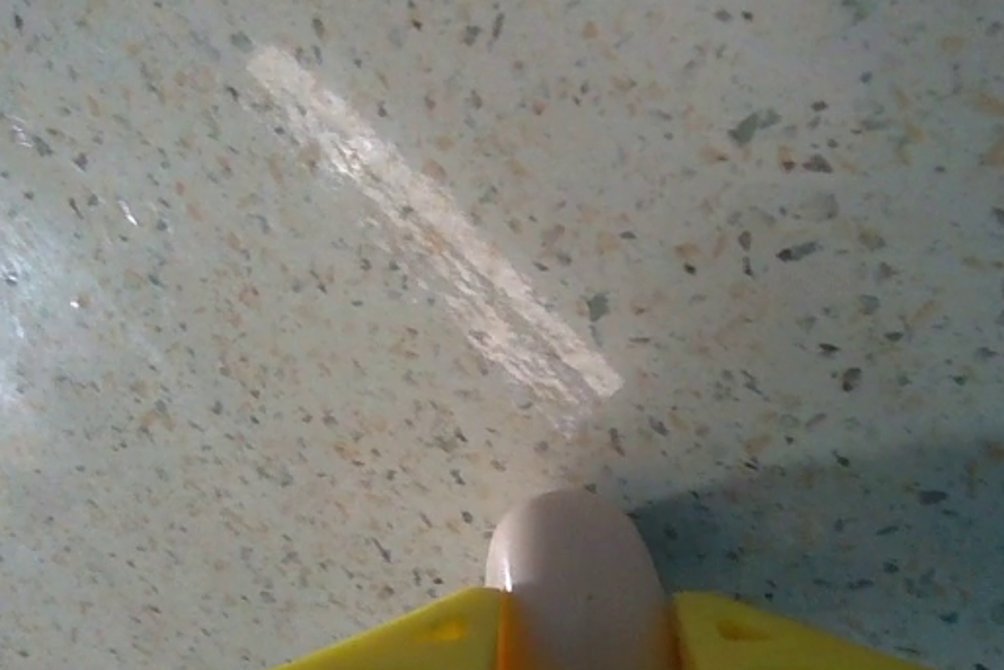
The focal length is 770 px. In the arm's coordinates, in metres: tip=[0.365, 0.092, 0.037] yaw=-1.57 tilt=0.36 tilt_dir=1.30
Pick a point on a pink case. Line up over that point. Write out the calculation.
Pink case: pixel (579, 551)
Where the gripper would land: (592, 627)
Error right in the picture ≈ -0.003 m
Error up in the picture ≈ 0.009 m
Picture right, in the arm's axes = (cos(yaw), sin(yaw)) = (cos(-1.57), sin(-1.57)) = (0.001, -1.000)
Picture up, in the arm's axes = (-sin(yaw), cos(yaw)) = (1.000, 0.001)
Move = error right * picture right + error up * picture up = -0.003 * (0.001, -1.000) + 0.009 * (1.000, 0.001) = (0.009, 0.003) m
Target = tip + move = (0.365, 0.092) + (0.009, 0.003) = (0.374, 0.095) m
Length of the move = sqrt(0.009^2 + 0.003^2) = 0.009 m
Lined up before the move (within 0.02 m)? 0.009 < 0.02, so yes
